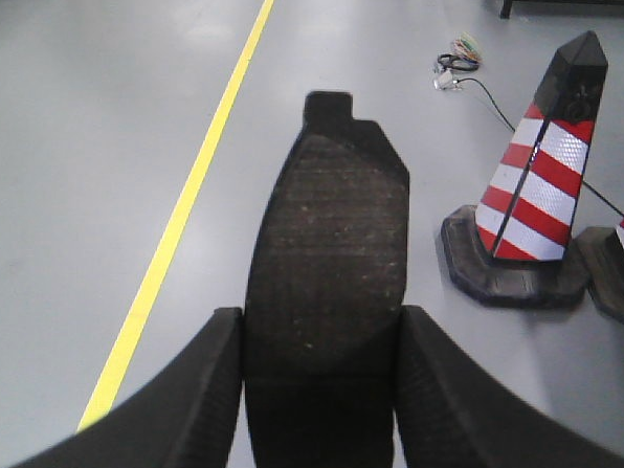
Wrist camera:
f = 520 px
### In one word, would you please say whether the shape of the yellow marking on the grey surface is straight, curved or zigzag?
Straight

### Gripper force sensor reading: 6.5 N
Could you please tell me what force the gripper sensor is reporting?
The gripper force sensor is reporting 6.5 N.

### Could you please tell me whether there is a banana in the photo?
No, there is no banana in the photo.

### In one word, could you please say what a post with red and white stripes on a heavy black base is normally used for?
Warning

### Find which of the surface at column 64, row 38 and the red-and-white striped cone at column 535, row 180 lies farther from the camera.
The surface at column 64, row 38.

